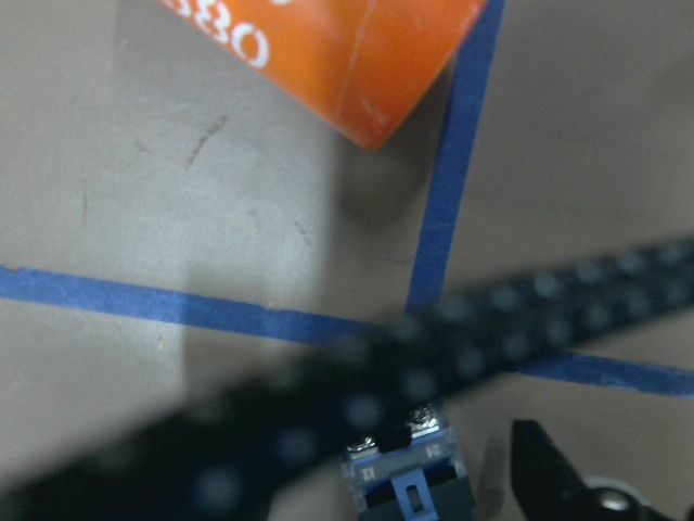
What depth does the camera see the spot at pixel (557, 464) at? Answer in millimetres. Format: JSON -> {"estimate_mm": 122}
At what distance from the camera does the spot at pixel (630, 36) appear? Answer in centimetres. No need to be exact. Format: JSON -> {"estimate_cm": 14}
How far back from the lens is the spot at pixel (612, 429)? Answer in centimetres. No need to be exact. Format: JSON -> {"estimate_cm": 17}
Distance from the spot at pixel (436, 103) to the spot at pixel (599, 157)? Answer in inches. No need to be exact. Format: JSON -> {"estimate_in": 2}
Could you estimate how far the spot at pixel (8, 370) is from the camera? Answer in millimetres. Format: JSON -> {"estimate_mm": 151}
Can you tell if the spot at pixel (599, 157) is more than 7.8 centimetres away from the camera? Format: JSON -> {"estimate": true}
